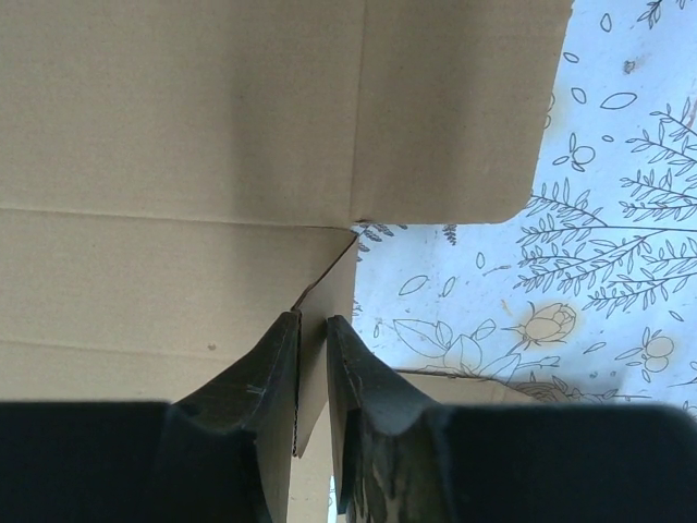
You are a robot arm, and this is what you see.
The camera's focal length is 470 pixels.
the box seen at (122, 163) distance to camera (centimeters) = 16
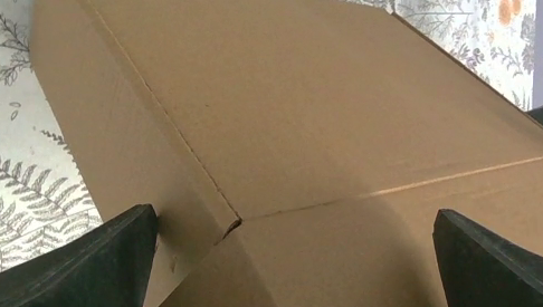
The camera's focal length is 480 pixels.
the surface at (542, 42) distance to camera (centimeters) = 75
